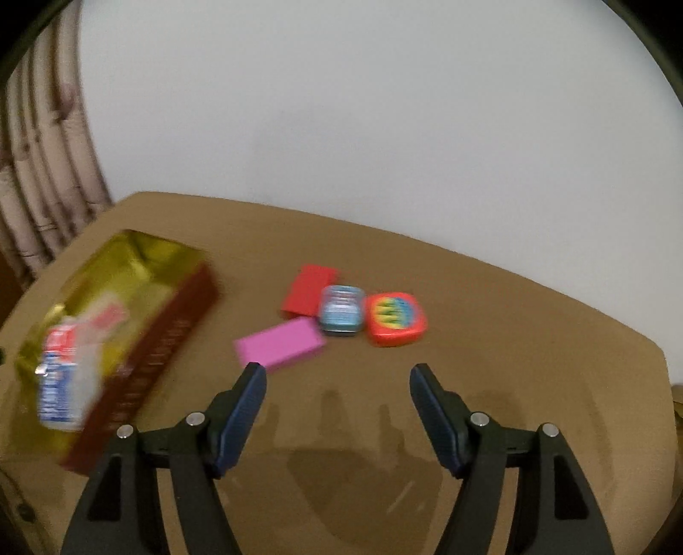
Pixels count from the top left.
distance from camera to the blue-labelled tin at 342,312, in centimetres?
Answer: 20.9 centimetres
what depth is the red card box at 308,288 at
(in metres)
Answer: 0.235 metres
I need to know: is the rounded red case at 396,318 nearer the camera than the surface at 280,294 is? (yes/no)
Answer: yes
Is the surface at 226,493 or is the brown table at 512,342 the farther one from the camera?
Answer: the brown table at 512,342
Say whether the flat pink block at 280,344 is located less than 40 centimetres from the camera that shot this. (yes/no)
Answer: yes
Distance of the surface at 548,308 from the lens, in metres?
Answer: 0.245 metres
